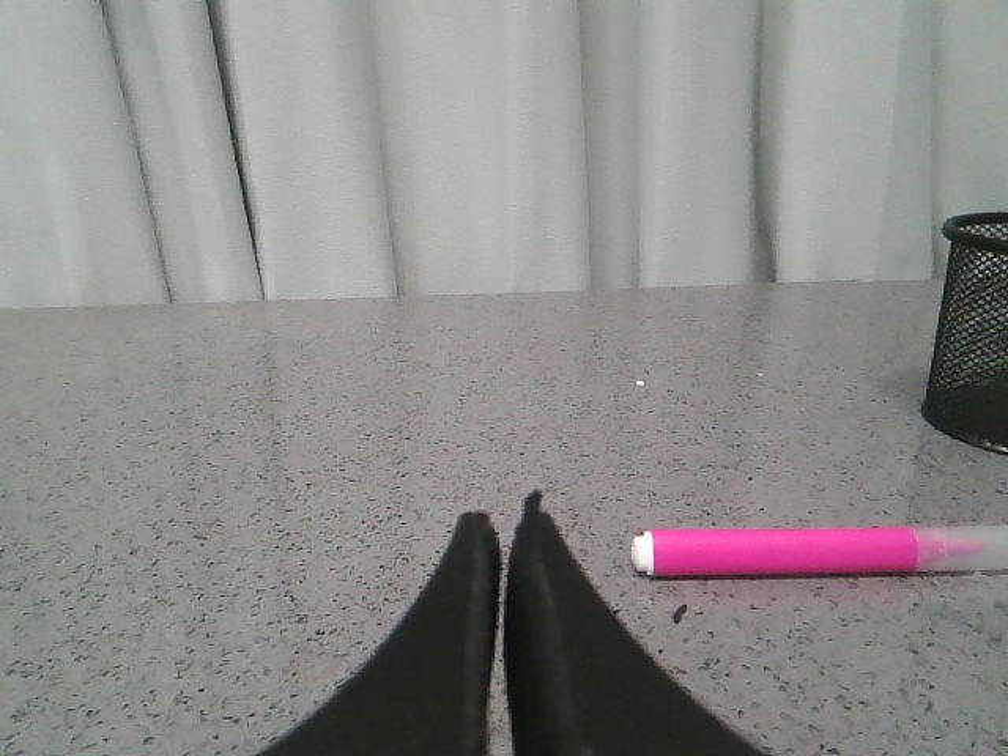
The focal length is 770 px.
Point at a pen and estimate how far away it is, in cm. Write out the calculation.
Pixel: (804, 548)
Opposite edges: (819, 528), (820, 575)
Size in the image = √((820 - 819)² + (575 - 528)²) = 47 px
Physical size ≈ 1.6 cm
Depth = focal length · physical size / size in the image = 770 · 1.6 / 47 = 26.2 cm
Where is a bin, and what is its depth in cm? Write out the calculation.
Pixel: (969, 331)
Opposite edges: (964, 214), (964, 441)
Size in the image = 441 - 214 = 227 px
Physical size ≈ 11.2 cm
Depth = focal length · physical size / size in the image = 770 · 11.2 / 227 = 38.0 cm
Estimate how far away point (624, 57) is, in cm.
58.8
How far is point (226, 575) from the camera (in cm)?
28.5
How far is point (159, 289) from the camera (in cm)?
61.8
